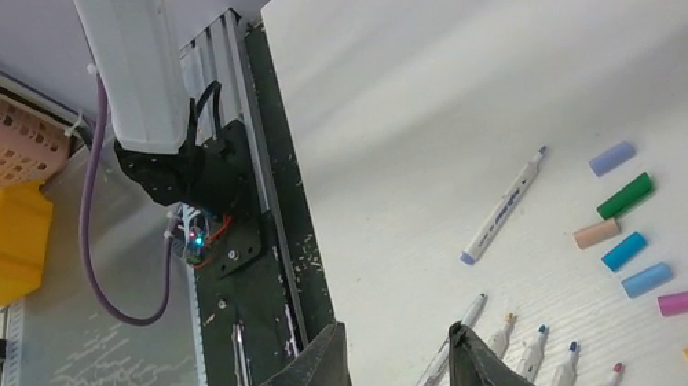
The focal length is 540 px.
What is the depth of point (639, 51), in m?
0.415
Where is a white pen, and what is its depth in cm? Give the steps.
Position in the image: (516, 193)
Edges: (465, 262), (545, 151)
Apparent size = √((545 − 465)² + (262 − 151)²) = 137 px
Real size ≈ 10.9 cm
Distance = focal length × real size ÷ apparent size = 540 × 10.9 ÷ 137 = 43.0 cm
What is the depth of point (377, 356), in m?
0.453
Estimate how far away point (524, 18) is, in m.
0.482
